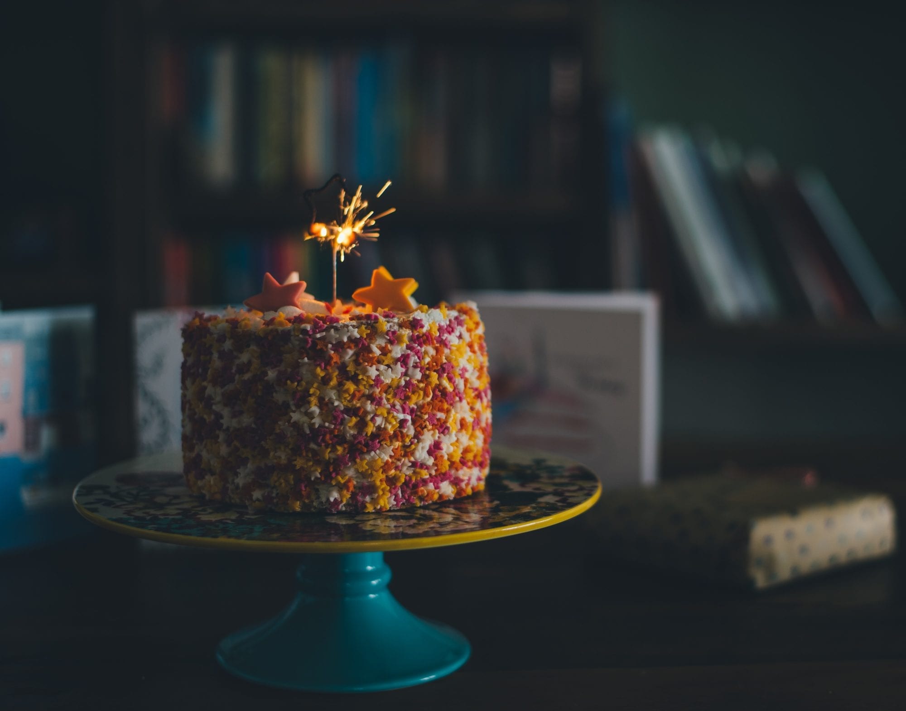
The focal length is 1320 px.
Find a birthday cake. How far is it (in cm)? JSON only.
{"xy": [337, 402], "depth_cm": 65.4}
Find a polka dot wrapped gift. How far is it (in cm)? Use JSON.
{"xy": [744, 527], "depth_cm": 77.5}
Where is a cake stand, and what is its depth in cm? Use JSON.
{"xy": [340, 566], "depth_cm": 68.2}
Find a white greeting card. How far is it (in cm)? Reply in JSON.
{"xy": [577, 378], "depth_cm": 98.3}
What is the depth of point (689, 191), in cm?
124.7
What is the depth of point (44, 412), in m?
0.847
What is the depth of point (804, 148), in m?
1.412
